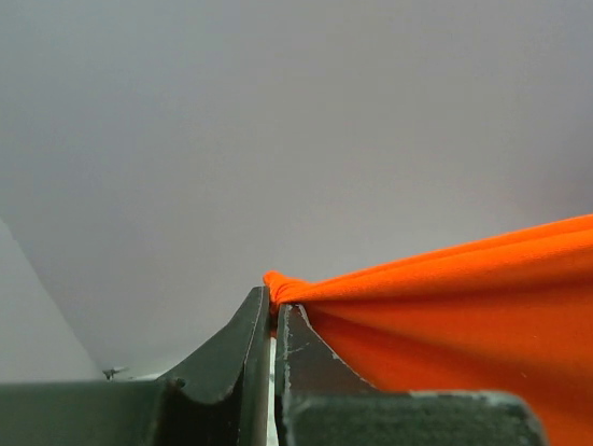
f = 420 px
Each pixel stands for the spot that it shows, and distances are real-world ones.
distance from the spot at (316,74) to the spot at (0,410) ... 59.9 cm
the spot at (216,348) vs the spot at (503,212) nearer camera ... The spot at (216,348)
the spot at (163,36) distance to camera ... 52.0 cm
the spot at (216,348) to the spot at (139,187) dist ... 59.2 cm
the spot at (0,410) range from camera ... 3.2 cm
